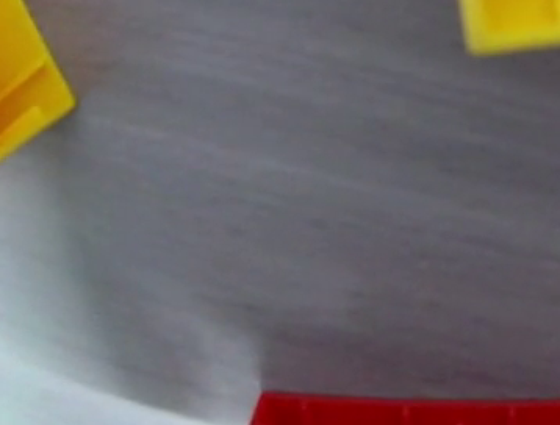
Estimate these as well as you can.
Q1. What's the z-distance of pixel (78,96) from the camera (cm)?
A1. Around 8.6 centimetres

Q2. please estimate depth for pixel (507,128)
In cm, please.
A2. Around 7.2 centimetres

Q3. How far is pixel (507,128) away from pixel (527,310) (cm)?
A3. Around 2.6 centimetres

Q4. Find the depth of pixel (355,114). In cm, please.
A4. Around 7.6 centimetres

Q5. Does pixel (268,167) lie beyond 20 centimetres of the camera? True or false?
A5. False

